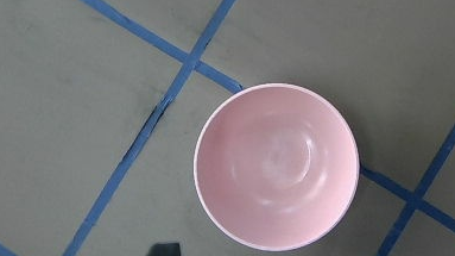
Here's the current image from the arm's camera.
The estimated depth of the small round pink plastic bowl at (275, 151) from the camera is 49.8 cm.
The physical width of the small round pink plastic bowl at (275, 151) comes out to 13.4 cm.
